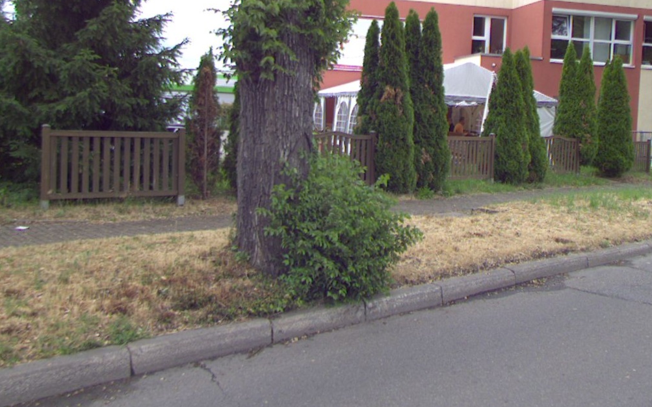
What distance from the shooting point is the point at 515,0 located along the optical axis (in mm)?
26689

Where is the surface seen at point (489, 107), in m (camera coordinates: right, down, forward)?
(3.94, -2.23, 15.37)

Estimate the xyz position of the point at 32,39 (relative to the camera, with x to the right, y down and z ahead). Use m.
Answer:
(-4.58, -2.46, 9.85)

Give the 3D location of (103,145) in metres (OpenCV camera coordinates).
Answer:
(-3.67, -0.93, 10.57)

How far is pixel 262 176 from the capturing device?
5.19m

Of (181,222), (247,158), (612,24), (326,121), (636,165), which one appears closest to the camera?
(247,158)

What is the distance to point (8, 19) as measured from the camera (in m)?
9.64

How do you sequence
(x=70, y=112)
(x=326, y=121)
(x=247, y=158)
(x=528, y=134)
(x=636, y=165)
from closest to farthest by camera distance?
(x=247, y=158) → (x=70, y=112) → (x=528, y=134) → (x=636, y=165) → (x=326, y=121)

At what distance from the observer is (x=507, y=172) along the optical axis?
14.7 metres

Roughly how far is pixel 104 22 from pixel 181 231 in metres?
3.86

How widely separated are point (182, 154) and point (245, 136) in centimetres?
453

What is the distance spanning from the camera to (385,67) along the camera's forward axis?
39.6 ft

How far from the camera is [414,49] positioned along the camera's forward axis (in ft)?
41.8

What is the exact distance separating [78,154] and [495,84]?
9.80 metres

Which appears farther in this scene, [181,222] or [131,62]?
[131,62]

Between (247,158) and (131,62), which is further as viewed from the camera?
(131,62)

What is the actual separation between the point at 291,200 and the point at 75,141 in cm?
596

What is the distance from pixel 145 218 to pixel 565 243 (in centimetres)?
543

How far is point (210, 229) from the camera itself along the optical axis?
7204 mm

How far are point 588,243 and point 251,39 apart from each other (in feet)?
17.0

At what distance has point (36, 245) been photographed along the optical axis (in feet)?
20.9

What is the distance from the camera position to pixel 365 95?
12405 mm

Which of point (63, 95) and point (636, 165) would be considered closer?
point (63, 95)
